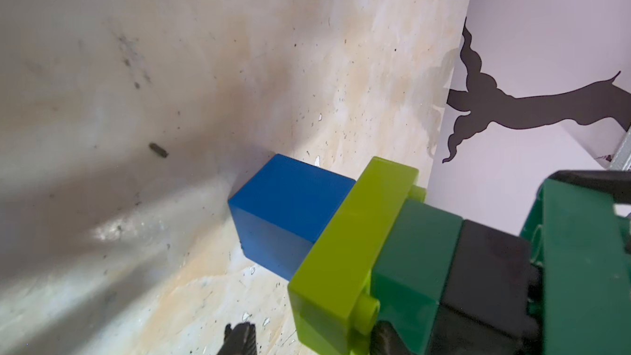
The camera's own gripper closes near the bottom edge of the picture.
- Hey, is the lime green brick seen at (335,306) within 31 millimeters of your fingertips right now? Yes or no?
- Yes
